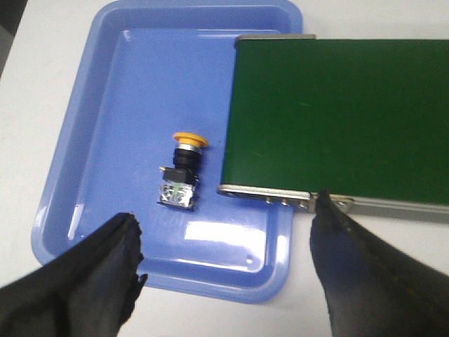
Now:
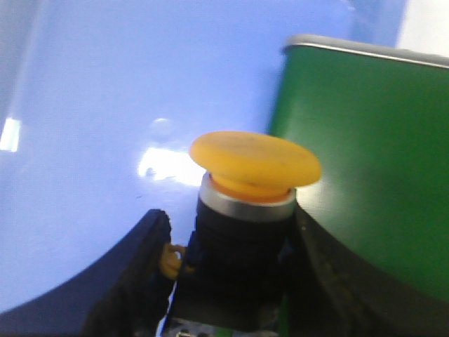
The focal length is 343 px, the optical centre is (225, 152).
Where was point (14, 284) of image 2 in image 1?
[99, 202]
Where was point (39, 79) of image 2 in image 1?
[117, 91]
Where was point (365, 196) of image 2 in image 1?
[282, 101]
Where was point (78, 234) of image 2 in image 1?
[137, 169]
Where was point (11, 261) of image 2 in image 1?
[98, 189]
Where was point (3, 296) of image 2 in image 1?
[92, 210]
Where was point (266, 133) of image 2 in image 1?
[235, 85]
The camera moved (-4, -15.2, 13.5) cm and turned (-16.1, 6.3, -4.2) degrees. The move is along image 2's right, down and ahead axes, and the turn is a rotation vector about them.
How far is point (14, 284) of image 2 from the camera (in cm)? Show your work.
Same point in image 1: (99, 202)
Lens distortion: small
Without the rotation = (99, 202) rotated by (16.1, -6.3, 4.2) degrees = (54, 94)
Shift in y = 94 - 284 = -190 px
Pixels from centre = 94 - 152 = -58 px
Depth = (focal length * move down - pixels from centre * move ahead) / shift = (343 * (-15.2) - (-58) * 13.5) / (-190) = (-5213.6 - (-783)) / (-190) = -4430.6 / (-190) = 23.3 cm
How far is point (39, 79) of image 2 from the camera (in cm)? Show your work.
Same point in image 1: (117, 91)
Lens distortion: small
Without the rotation = (117, 91) rotated by (16.1, -6.3, 4.2) degrees = (69, -33)
Shift in y = -33 - 79 = -112 px
Pixels from centre = -33 - 152 = -185 px
Depth = (focal length * move down - pixels from centre * move ahead) / shift = (343 * (-15.2) - (-185) * 13.5) / (-112) = (-5213.6 - (-2497.5)) / (-112) = -2716.1 / (-112) = 24.3 cm
